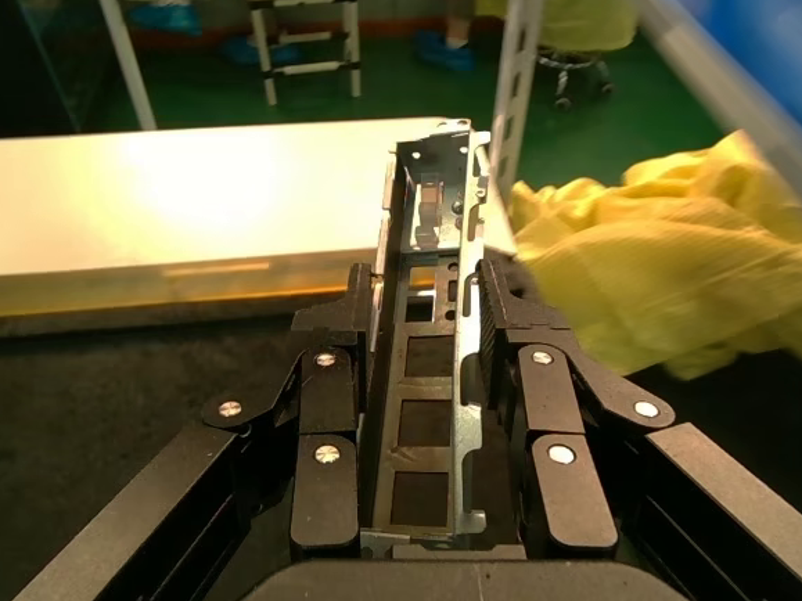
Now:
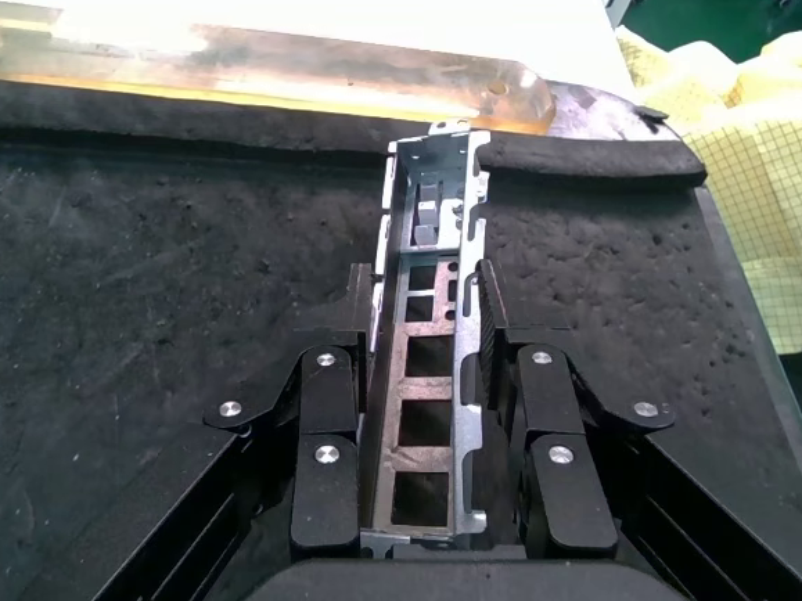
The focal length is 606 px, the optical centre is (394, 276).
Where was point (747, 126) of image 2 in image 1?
[573, 248]
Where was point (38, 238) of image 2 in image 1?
[210, 371]
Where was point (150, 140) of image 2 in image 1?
[249, 319]
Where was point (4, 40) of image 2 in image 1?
[177, 282]
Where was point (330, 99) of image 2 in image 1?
[330, 282]
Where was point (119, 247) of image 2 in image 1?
[244, 370]
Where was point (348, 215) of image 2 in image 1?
hidden
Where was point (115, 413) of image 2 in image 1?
hidden
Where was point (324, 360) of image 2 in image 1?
on the gripper
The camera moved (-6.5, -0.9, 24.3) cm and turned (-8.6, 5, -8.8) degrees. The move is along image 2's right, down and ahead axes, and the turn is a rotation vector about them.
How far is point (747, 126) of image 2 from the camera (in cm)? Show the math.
Same point in image 1: (573, 248)
Lens distortion: small
Without the rotation = (573, 248) rotated by (8.6, -5, 8.8) degrees = (528, 181)
Shift in x = 528 − 747 = -219 px
Pixels from centre = 528 − 394 = 134 px
Depth = (focal length × move right − pixels from centre × move ahead) ÷ shift = (606 × (-6.5) − 134 × 24.3) ÷ (-219) = (-3939 − 3256.2) ÷ (-219) = -7195.2 ÷ (-219) = 32.9 cm
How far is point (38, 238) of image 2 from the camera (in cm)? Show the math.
Same point in image 1: (210, 371)
Lens distortion: small
Without the rotation = (210, 371) rotated by (8.6, -5, 8.8) degrees = (147, 247)
Shift in x = 147 − 38 = 109 px
Pixels from centre = 147 − 394 = -247 px
Depth = (focal length × move right − pixels from centre × move ahead) ÷ shift = (606 × (-6.5) − (-247) × 24.3) ÷ 109 = (-3939 − (-6002.1)) ÷ 109 = 2063.1 ÷ 109 = 18.9 cm
